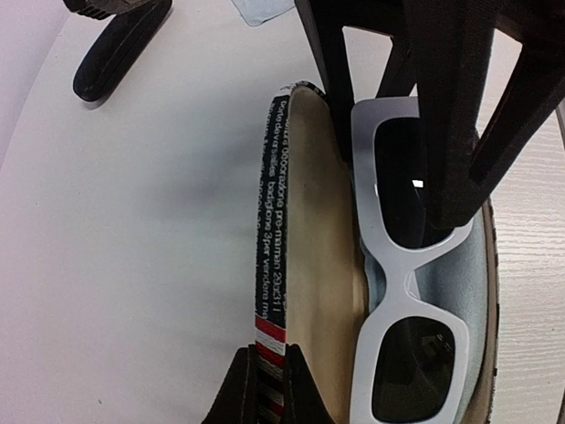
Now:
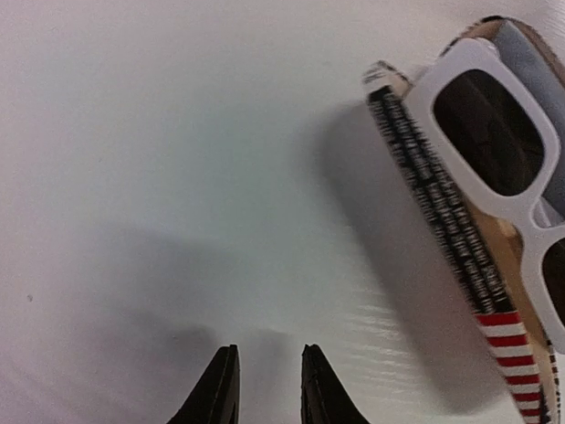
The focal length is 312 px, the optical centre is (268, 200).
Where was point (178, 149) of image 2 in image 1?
[169, 318]
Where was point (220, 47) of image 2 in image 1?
[185, 234]
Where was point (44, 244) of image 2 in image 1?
[97, 372]
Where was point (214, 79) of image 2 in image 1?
[184, 263]
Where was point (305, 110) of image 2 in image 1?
[246, 289]
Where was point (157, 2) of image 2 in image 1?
[137, 183]
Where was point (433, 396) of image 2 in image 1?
out of view
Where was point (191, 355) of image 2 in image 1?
out of view
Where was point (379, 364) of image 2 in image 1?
out of view
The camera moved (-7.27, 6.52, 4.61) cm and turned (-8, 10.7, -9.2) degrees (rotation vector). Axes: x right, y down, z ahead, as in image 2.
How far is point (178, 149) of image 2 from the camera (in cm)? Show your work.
Match in image 1: (169, 318)
Lens distortion: too large to triangulate
Depth ≈ 14.6 cm
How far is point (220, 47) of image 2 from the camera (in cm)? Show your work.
Match in image 1: (185, 234)
Lens distortion: too large to triangulate
Depth ≈ 15.5 cm
